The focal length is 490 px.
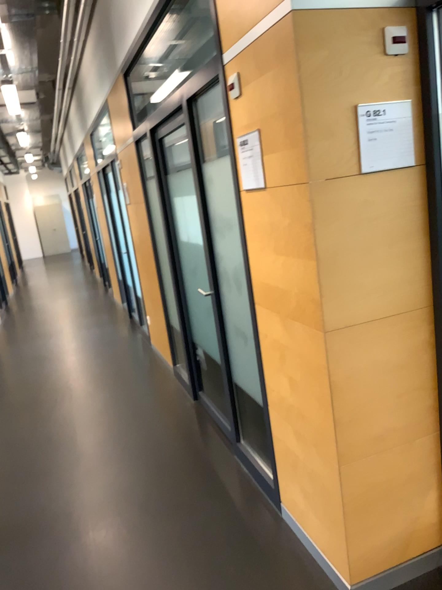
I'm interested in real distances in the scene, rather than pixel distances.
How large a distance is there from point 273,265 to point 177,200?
1650 mm

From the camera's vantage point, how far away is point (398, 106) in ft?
5.32

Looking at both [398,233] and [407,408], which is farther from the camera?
[407,408]

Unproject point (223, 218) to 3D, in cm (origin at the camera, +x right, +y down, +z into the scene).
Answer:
(2, -35, 246)

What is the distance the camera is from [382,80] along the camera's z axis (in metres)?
1.60

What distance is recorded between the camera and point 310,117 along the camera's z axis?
154 centimetres

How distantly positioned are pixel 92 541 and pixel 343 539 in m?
1.27

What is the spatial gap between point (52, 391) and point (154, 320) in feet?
3.62

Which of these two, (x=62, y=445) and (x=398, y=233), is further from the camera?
(x=62, y=445)

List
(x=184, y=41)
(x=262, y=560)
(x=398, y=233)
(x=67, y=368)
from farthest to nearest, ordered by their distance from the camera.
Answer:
1. (x=67, y=368)
2. (x=184, y=41)
3. (x=262, y=560)
4. (x=398, y=233)

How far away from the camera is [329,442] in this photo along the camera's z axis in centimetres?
175

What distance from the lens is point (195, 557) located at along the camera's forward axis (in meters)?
2.19

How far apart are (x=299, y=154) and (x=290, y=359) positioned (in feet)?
2.61

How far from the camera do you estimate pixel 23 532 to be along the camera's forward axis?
2545 millimetres

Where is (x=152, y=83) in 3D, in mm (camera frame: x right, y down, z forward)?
(-640, -1934, 4652)

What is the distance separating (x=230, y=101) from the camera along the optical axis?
2.02 meters

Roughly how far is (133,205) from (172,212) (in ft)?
3.66

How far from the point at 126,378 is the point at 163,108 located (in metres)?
2.58

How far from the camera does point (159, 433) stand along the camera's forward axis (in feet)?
11.2

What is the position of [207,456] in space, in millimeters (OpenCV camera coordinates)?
(-78, 1030, 3035)

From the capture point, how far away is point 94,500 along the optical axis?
2.74m

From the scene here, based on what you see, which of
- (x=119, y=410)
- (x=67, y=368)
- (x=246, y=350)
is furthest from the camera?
(x=67, y=368)

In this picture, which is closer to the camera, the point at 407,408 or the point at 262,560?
the point at 407,408
